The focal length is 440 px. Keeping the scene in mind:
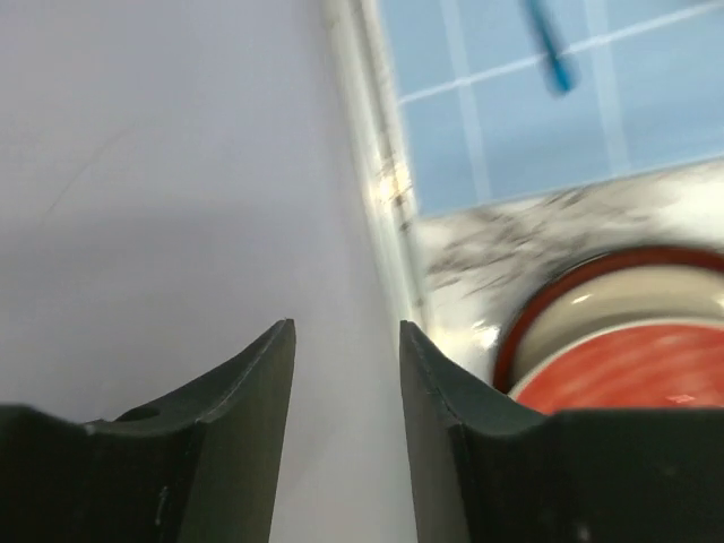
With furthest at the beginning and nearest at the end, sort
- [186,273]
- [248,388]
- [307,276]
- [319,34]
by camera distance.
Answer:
[319,34] > [307,276] > [186,273] > [248,388]

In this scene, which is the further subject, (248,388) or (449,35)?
(449,35)

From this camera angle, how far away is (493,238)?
1.011ft

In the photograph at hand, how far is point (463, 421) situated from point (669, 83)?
0.931 feet

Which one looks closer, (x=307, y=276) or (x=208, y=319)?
(x=208, y=319)

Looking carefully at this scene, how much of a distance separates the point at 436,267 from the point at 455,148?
84mm

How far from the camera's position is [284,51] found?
0.25m

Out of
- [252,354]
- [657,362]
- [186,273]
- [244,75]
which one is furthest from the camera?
[657,362]

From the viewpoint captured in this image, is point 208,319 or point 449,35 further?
point 449,35

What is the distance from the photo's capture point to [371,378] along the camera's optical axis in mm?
304

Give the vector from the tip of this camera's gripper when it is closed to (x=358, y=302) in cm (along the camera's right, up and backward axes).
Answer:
(0.2, 0.2, -14.7)

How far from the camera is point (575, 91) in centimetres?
27.2

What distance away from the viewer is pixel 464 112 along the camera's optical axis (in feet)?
0.96

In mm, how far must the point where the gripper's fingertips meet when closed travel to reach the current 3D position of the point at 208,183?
85

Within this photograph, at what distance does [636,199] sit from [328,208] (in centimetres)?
19.4

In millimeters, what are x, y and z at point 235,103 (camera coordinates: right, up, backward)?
(-60, 80, -203)

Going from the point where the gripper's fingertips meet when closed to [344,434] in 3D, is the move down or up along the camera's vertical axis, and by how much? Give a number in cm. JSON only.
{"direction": "down", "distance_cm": 7.4}

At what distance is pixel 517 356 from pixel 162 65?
27.0 cm

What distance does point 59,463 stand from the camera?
4.0 cm

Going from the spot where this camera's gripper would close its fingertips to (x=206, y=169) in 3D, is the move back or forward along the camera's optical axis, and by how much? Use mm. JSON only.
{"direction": "forward", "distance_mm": 30}

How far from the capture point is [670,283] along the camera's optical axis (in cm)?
27.6

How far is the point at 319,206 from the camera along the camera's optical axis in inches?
10.39

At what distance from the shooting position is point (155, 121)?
0.16 meters

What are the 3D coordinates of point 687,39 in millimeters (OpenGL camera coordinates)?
(184, 136, -250)

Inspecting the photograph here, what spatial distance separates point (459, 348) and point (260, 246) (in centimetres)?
18.7

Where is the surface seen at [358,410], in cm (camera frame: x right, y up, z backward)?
(-0.4, -8.4, -27.9)

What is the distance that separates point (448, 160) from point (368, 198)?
0.212 feet
